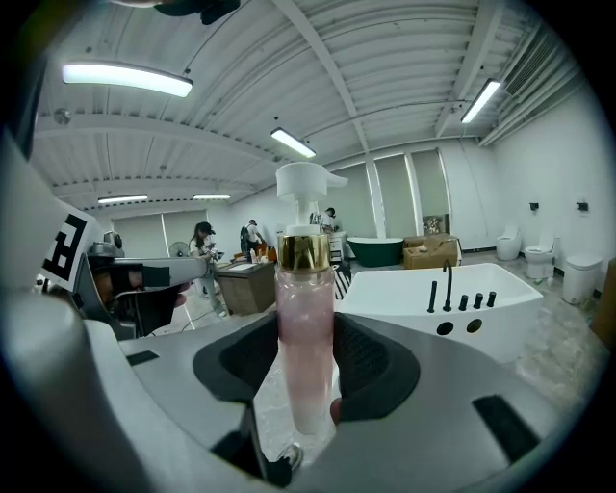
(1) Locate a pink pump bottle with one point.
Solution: (304, 317)
